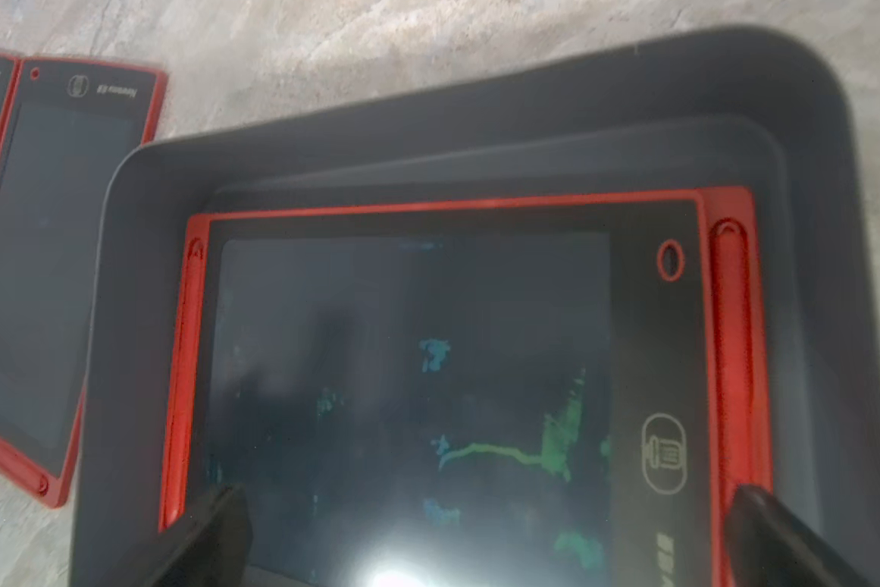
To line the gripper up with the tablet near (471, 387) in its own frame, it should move 0.3 inches to the left and 1.7 inches down.
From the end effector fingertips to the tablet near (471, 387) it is 3.4 inches.
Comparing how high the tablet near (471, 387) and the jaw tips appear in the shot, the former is higher.
